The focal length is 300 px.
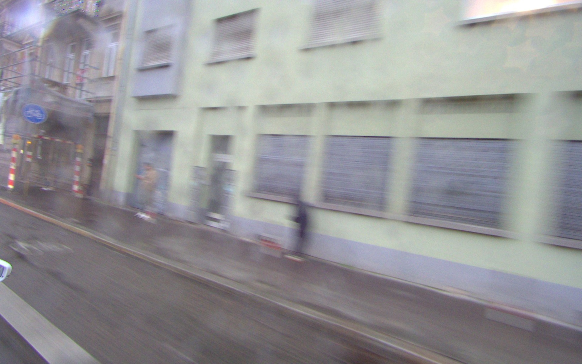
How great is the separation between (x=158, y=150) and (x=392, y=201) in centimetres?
839

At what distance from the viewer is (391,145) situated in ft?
21.2

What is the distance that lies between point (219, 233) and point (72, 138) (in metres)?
8.98

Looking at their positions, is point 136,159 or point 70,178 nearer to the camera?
point 136,159

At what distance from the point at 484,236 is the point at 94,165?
14.5 m

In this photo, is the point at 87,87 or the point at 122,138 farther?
the point at 87,87

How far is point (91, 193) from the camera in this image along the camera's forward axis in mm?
13045

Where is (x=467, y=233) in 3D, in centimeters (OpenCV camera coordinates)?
(317, 75, 543)

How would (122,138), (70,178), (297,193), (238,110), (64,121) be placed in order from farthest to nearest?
(70,178) → (122,138) → (64,121) → (238,110) → (297,193)

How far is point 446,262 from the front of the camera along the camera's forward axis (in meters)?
5.56

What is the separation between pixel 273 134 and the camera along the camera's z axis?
8.06 metres

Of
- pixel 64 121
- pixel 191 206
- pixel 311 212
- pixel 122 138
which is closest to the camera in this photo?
pixel 311 212

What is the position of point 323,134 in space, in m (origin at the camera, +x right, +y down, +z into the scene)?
(0.74, -1.28, 7.16)

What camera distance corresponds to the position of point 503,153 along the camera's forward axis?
5.41 meters

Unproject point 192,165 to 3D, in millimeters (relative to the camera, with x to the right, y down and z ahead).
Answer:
(-3120, -740, 9362)

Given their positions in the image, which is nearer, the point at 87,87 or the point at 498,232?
the point at 498,232

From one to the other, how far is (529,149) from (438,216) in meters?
1.83

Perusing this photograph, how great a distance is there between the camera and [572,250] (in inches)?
185

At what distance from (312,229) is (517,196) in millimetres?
3738

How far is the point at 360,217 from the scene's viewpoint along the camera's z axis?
6474 millimetres

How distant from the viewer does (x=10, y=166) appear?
35.2 ft

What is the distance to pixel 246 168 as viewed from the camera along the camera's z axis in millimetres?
8213

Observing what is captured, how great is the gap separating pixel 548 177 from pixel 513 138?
2.77 feet
